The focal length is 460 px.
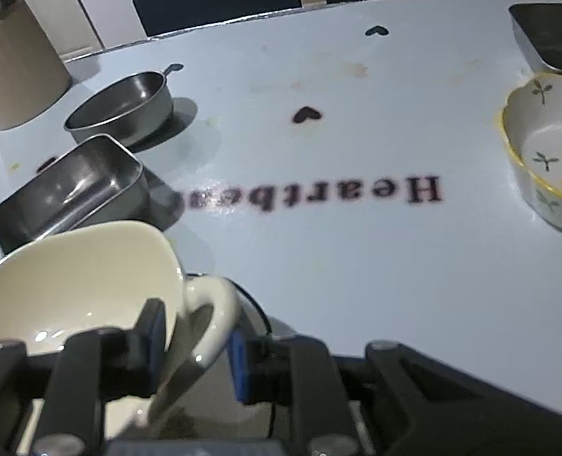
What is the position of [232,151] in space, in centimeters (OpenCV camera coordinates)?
(-4.3, -6.9, 41.1)

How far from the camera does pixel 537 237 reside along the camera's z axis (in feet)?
0.917

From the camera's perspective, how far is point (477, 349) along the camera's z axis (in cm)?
24.4

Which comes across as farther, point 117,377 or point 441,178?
point 441,178

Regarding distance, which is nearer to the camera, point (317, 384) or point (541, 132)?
point (317, 384)

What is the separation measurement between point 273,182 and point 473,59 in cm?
25.0

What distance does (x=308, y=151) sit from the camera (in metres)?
0.387

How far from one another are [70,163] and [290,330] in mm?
259

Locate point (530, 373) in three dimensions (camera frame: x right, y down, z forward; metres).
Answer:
(0.143, 0.081, 0.225)

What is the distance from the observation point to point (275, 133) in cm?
41.3

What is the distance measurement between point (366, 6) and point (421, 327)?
0.444m

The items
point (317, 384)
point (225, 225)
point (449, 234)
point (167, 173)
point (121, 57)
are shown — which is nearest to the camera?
point (317, 384)

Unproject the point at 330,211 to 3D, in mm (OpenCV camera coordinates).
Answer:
(36, -12, 338)

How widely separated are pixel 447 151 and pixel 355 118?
0.092 metres

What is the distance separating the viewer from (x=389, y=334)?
264 mm

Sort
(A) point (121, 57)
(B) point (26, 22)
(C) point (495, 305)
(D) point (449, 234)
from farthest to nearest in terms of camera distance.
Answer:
1. (A) point (121, 57)
2. (B) point (26, 22)
3. (D) point (449, 234)
4. (C) point (495, 305)

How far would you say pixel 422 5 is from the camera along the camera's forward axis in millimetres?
520

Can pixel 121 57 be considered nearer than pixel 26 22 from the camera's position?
No

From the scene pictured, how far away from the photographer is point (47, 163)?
479 mm

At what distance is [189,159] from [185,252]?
0.111 meters

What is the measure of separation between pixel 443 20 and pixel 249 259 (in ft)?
1.239

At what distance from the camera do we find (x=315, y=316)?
284mm

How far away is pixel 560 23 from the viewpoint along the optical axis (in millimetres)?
388
